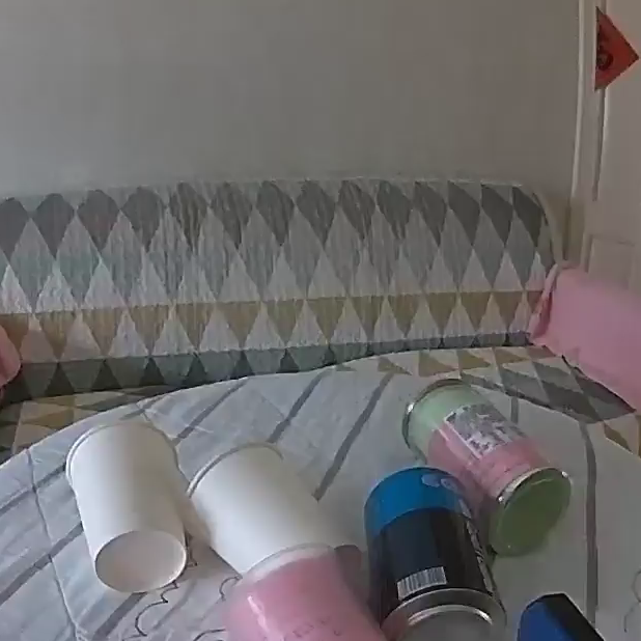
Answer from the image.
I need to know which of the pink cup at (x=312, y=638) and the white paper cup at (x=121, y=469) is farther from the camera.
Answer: The white paper cup
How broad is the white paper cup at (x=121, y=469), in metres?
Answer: 0.058 m
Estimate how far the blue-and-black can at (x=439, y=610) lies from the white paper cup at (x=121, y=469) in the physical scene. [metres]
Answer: 0.194 m
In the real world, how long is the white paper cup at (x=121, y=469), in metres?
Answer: 0.106 m
